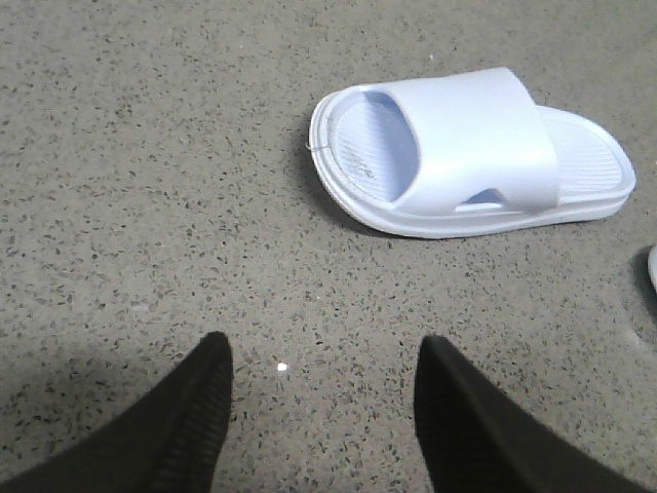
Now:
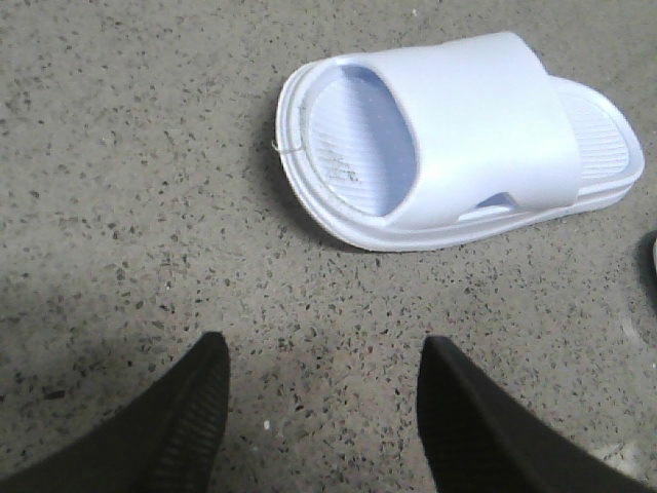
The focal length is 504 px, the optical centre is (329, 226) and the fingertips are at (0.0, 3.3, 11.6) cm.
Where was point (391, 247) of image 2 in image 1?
[399, 230]
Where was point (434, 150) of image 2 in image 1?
[435, 153]
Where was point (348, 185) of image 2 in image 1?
[365, 179]
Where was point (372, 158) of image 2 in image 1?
[386, 163]
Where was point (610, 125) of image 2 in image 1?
[605, 150]
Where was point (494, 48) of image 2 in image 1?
[488, 80]
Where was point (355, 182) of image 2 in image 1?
[371, 178]
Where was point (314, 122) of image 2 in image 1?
[339, 132]
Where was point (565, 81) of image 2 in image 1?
[562, 112]
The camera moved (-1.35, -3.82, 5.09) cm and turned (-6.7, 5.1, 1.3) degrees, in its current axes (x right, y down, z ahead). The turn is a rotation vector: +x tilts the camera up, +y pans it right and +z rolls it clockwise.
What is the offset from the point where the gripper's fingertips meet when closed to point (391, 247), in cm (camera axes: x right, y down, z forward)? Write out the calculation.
Match in image 1: (399, 230)
Lens distortion: small
Corrected for the turn = (399, 230) rotated by (6.7, -5.1, -1.3) degrees = (353, 170)
Disparity in y = 170 - 247 = -77 px
Pixels from centre = 170 - 226 = -56 px
Depth = (focal length × move down - pixels from centre × move ahead) / disparity = (504 × (-3.82) - (-56) × 5.09) / (-77) = (-1925.28 - (-285.04)) / (-77) = -1640.24 / (-77) = 21.3 cm
Right of the camera = (x - centre x) × depth / focal length = (391 - 329) × 21.3 / 504 = 2.6 cm
Down from the camera = (y - centre y) × depth / focal length = (247 - 226) × 21.3 / 504 = 0.9 cm
Offset = (right, down, depth) - fingertips = (2.6, 0.9, 21.3) - (0.0, 3.3, 11.6) = (2.6, -2.4, 9.7) cm
Between the fingers? no
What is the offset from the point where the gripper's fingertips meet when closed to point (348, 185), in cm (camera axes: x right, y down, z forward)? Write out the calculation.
Match in image 1: (365, 179)
Lens distortion: small
Corrected for the turn = (365, 179) rotated by (6.7, -5.1, -1.3) degrees = (319, 118)
Disparity in y = 118 - 185 = -67 px
Pixels from centre = 118 - 226 = -108 px
Depth = (focal length × move down - pixels from centre × move ahead) / disparity = (504 × (-3.82) - (-108) × 5.09) / (-67) = (-1925.28 - (-549.72)) / (-67) = -1375.56 / (-67) = 20.5 cm
Right of the camera = (x - centre x) × depth / focal length = (348 - 329) × 20.5 / 504 = 0.8 cm
Down from the camera = (y - centre y) × depth / focal length = (185 - 226) × 20.5 / 504 = -1.7 cm
Offset = (right, down, depth) - fingertips = (0.8, -1.7, 20.5) - (0.0, 3.3, 11.6) = (0.8, -5.0, 8.9) cm
Between the fingers? no
